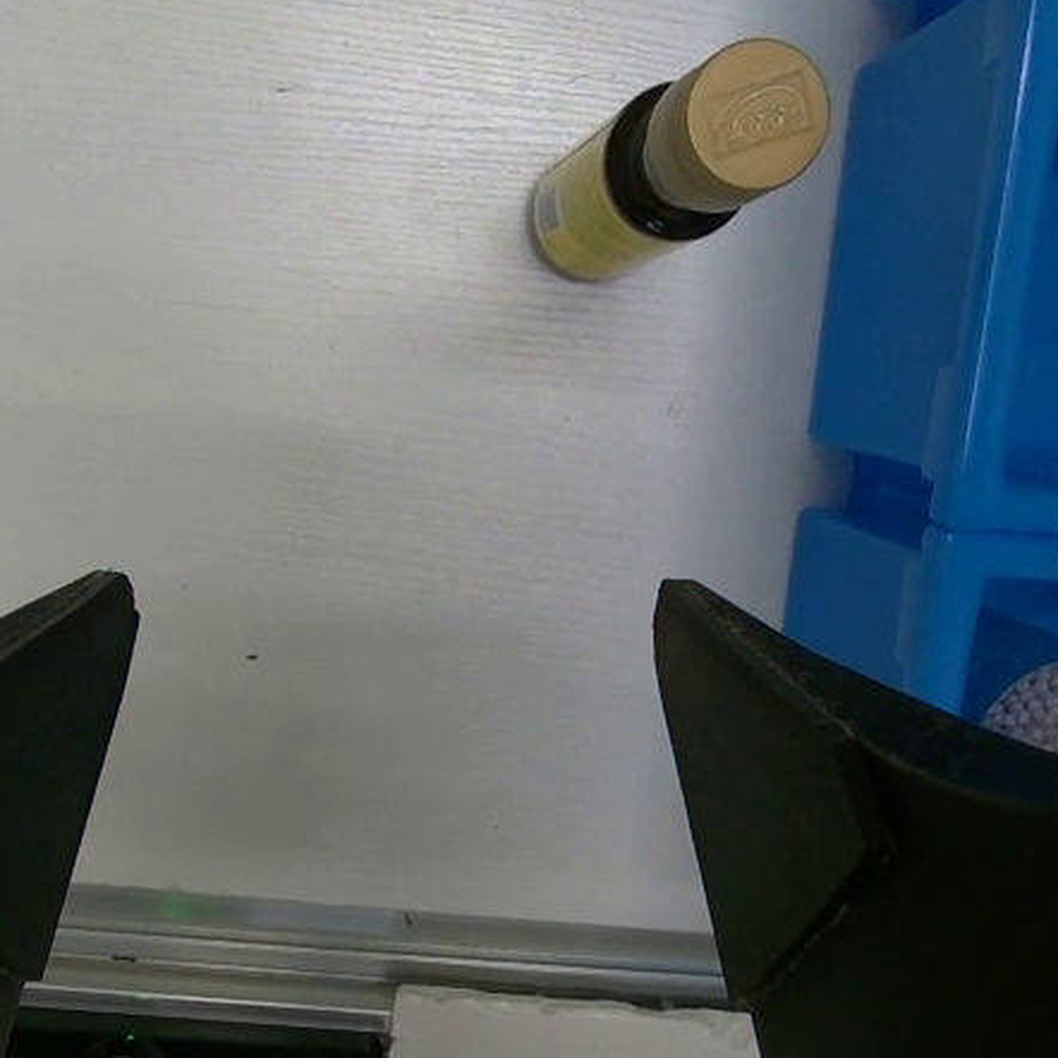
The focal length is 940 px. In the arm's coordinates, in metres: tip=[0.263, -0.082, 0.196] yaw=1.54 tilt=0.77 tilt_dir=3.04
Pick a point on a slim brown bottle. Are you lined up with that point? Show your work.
Slim brown bottle: pixel (680, 161)
Spot straight below the gripper: (373, 478)
Gap right in the image: about 0.058 m
Gap up in the image: about 0.077 m
Image right, in the arm's axes = (cos(yaw), sin(yaw)) = (cos(1.54), sin(1.54)) = (0.031, 1.000)
Image up, in the arm's axes = (-sin(yaw), cos(yaw)) = (-1.000, 0.031)
Move = gap right * image right + gap up * image up = 0.058 * (0.031, 1.000) + 0.077 * (-1.000, 0.031) = (-0.075, 0.060) m
Goal = tip + move = (0.263, -0.082) + (-0.075, 0.060) = (0.188, -0.022) m
Distance to move = sqrt((-0.075)^2 + 0.060^2) = 0.096 m
Lined up (within 0.02 m)? 0.096 >= 0.02, so no
